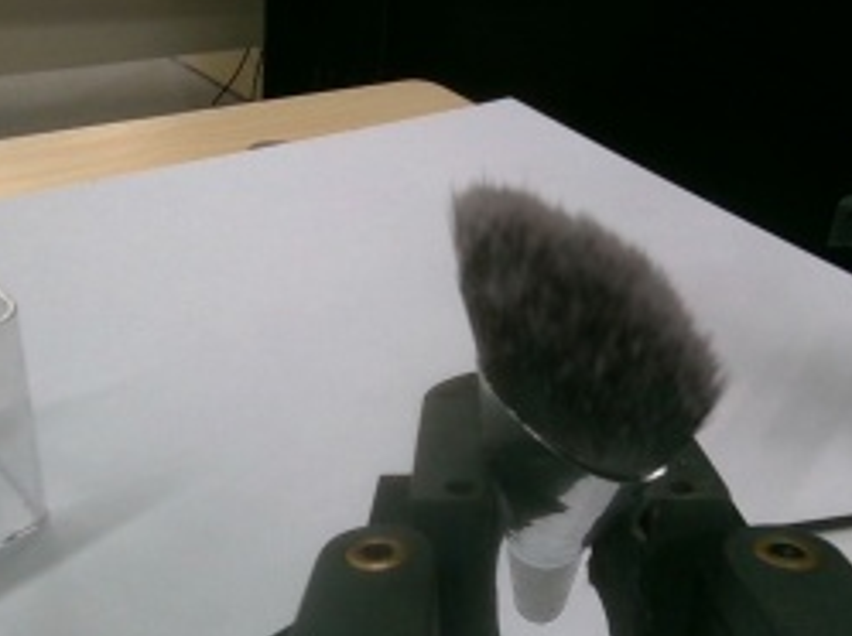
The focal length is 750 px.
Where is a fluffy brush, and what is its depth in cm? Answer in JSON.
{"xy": [597, 364], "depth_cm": 7.0}
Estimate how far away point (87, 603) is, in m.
0.230
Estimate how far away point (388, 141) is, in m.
0.546
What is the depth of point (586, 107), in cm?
120.9
